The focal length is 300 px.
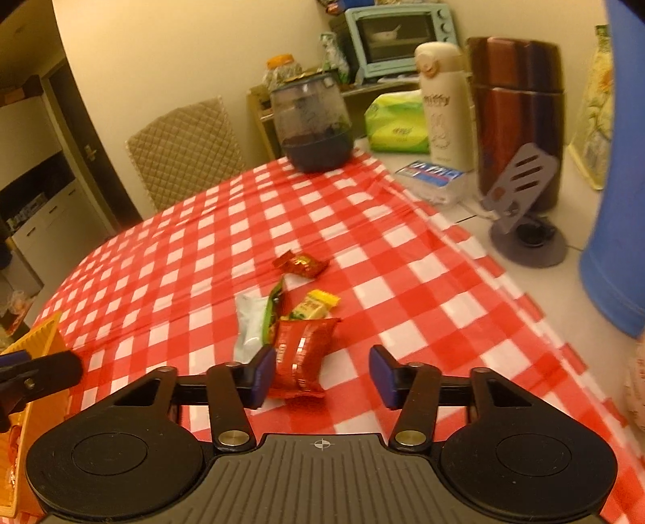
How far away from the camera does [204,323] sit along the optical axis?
286mm

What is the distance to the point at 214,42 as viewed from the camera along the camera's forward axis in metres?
0.940

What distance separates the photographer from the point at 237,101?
3.688ft

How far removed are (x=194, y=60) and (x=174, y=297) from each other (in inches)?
48.01

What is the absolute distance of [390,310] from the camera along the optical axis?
0.784ft

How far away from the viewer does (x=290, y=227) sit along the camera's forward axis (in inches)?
14.76

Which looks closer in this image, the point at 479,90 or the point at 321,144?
the point at 479,90

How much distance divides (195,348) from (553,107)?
0.434 meters

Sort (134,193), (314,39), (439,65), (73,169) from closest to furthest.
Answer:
1. (439,65)
2. (314,39)
3. (134,193)
4. (73,169)

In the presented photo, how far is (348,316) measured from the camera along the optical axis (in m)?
0.247

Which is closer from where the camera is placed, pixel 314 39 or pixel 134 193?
pixel 314 39

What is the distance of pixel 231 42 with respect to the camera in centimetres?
95.7

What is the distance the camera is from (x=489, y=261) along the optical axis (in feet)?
0.794

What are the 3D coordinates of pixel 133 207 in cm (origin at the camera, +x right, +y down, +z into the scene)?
(-205.4, -76.9, 274.3)

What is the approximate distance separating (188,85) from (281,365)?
1.350 metres

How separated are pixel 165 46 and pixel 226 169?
0.692 metres

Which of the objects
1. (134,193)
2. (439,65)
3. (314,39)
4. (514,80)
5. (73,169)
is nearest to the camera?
(514,80)

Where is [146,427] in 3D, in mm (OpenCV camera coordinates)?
(-40, 34, 54)

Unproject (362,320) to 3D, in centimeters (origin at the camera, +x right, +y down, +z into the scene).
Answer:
(3.2, 3.4, 24.0)

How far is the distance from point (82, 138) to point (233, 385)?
352.0 cm

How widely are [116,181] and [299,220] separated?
3150mm

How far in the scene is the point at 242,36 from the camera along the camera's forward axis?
953mm
